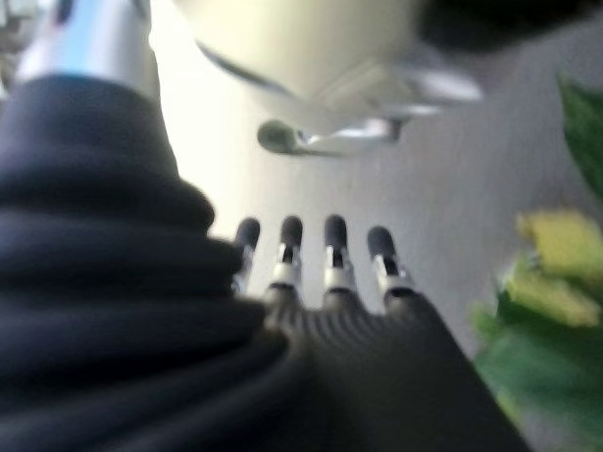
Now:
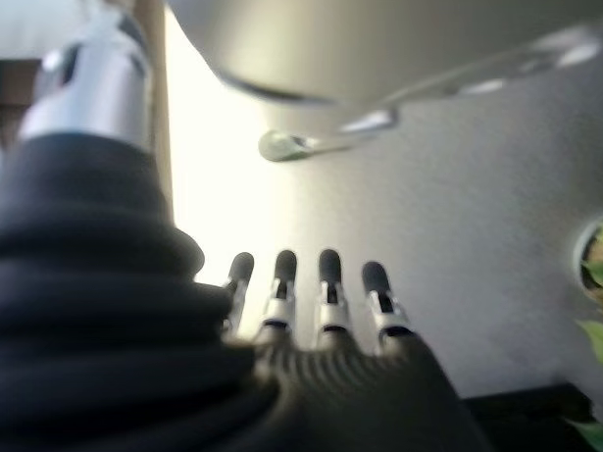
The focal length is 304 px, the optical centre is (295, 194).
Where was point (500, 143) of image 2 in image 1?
[415, 207]
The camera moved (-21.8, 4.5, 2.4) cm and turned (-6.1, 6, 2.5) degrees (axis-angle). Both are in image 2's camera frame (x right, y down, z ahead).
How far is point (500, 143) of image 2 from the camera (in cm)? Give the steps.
Same point in image 1: (415, 207)
Lens distortion: too large to triangulate
Depth ≈ 59.2 cm
